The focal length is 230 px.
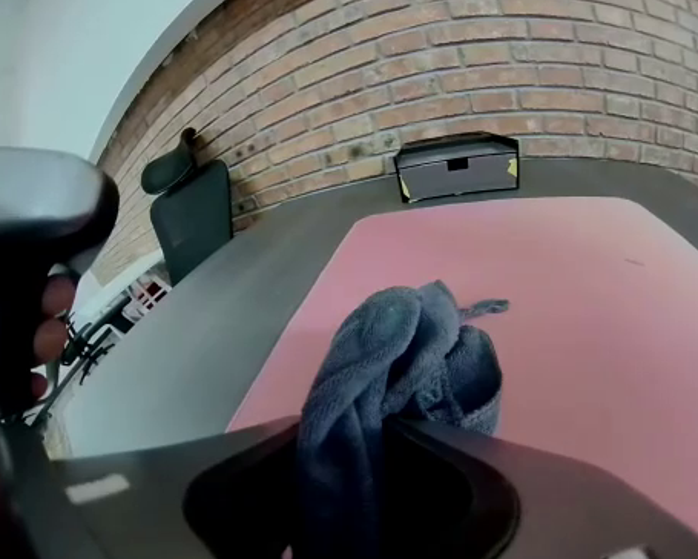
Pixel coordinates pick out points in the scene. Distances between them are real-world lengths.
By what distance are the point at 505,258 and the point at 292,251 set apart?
0.943 feet

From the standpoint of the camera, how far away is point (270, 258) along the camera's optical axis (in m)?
0.36

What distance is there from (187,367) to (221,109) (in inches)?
33.00

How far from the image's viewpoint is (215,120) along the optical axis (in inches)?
26.46

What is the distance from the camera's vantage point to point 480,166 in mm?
323

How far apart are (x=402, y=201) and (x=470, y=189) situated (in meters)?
0.12

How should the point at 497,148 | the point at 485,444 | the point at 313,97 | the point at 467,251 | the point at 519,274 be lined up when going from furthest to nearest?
the point at 313,97 → the point at 497,148 → the point at 467,251 → the point at 519,274 → the point at 485,444

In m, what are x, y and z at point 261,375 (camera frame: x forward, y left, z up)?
(0.165, 0.069, -0.074)

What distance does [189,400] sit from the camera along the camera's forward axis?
0.17 m

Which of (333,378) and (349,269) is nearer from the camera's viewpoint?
(333,378)

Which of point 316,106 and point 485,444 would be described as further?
point 316,106

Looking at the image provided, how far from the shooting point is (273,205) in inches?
31.79

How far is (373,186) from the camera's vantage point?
0.57m

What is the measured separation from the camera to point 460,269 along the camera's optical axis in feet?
0.65

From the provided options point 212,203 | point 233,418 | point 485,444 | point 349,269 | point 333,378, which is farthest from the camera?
point 212,203

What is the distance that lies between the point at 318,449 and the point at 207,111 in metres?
1.00

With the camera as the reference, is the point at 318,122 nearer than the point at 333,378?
No

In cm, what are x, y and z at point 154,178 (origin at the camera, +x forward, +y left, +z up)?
(72.9, 75.7, 40.8)

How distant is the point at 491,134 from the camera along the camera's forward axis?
397 millimetres

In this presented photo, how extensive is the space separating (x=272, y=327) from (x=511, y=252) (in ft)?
0.79

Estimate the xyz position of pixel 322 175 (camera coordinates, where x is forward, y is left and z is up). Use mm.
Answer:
(691, 80, 320)

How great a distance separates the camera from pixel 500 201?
0.964ft

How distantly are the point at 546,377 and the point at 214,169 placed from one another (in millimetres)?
894
